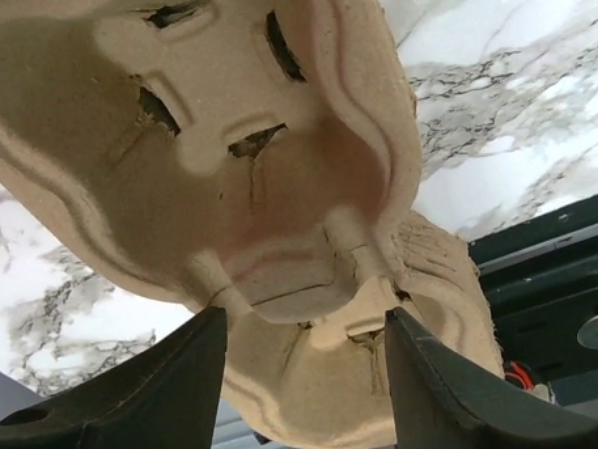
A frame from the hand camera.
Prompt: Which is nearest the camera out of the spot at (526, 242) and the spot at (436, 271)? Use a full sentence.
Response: For the spot at (526, 242) versus the spot at (436, 271), closer to the camera is the spot at (436, 271).

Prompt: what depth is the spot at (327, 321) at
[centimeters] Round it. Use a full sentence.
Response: From the lens, the spot at (327, 321) is about 23 centimeters away.

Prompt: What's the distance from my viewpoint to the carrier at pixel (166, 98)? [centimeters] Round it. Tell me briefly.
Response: The depth of the carrier at pixel (166, 98) is 16 centimeters.

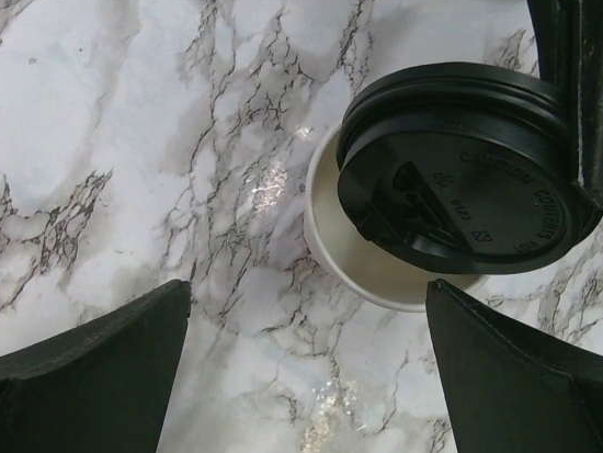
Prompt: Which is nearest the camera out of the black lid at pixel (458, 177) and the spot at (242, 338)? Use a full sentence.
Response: For the black lid at pixel (458, 177) versus the spot at (242, 338), closer to the camera is the black lid at pixel (458, 177).

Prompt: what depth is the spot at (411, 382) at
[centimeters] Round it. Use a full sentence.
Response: From the lens, the spot at (411, 382) is about 27 centimeters away.

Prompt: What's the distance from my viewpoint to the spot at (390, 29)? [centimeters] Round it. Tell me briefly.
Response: The depth of the spot at (390, 29) is 30 centimeters.

